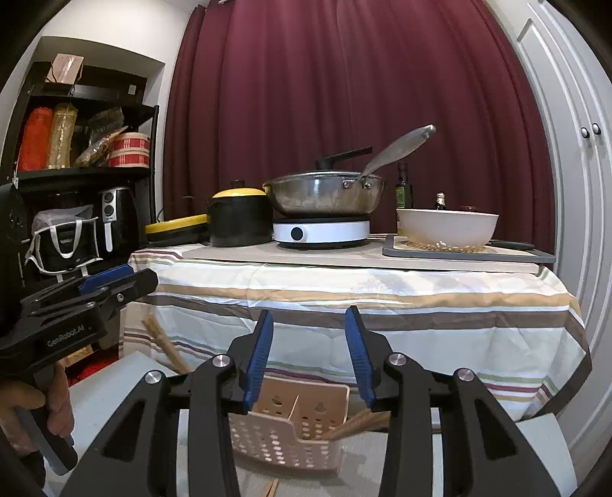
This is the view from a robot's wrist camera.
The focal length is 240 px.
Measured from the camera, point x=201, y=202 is 1074 millimetres away.
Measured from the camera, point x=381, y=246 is 564 millimetres away.
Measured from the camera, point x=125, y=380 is 372 millimetres away.
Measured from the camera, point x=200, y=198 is 1068 millimetres away.
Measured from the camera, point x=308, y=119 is 857 millimetres away.
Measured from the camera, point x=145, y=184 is 925 millimetres away.
